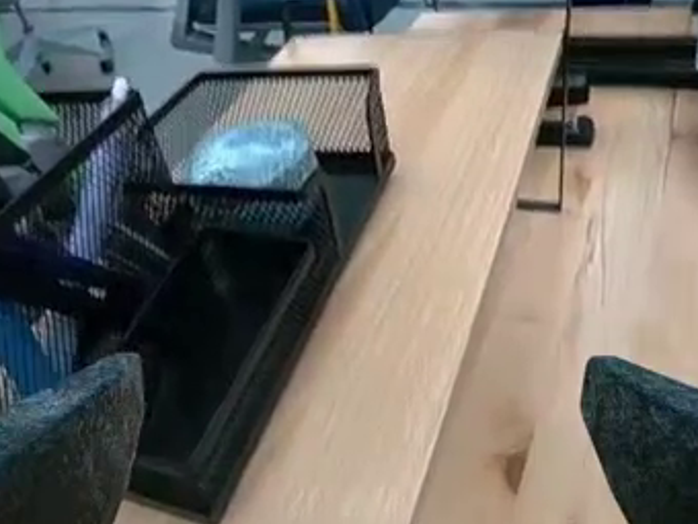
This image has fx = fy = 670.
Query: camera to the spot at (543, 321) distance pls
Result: about 44.9 cm
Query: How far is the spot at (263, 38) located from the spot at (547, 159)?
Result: about 113.1 cm
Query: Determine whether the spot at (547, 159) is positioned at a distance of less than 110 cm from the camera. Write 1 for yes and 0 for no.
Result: 1
